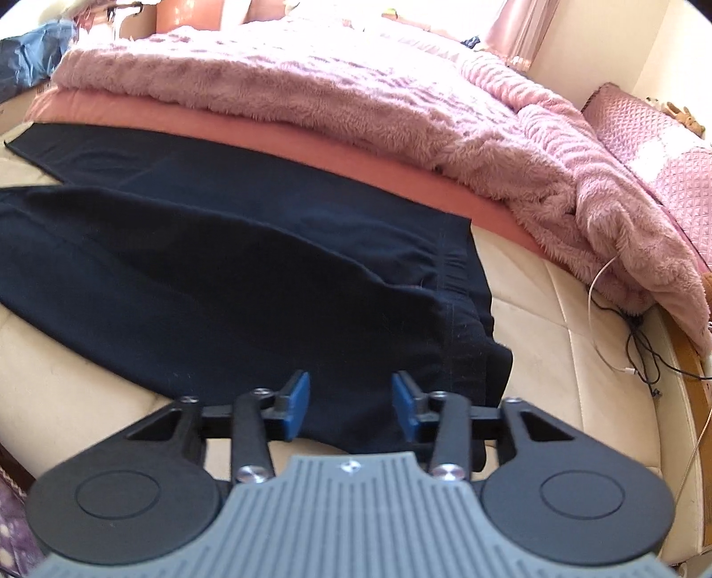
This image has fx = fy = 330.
I need the actual distance from the pants near column 213, row 275 to the bench cushion near column 547, row 355, not the on-screen one. Tell me briefly.
Roughly 14.0 inches in a straight line.
Depth reading at the spot at column 520, row 134? Tell me briefly.
32.9 inches.
distance camera the pants near column 213, row 275
Tell me briefly.
It's about 10.3 inches away.
Am I right that the bench cushion near column 547, row 355 is closer to the camera than the fluffy blanket near column 356, row 111, or not? Answer yes or no.
yes
What's the camera depth reading for the spot at column 341, row 341? Tell me briefly.
The camera is 10.2 inches from the spot at column 341, row 341.
Compute the depth of the spot at column 487, row 142 in camera coordinates. Tell me briefly.
It's 18.2 inches away.
what is distance of the spot at column 383, row 271 to the camera
Tell me briefly.
Looks like 12.7 inches.
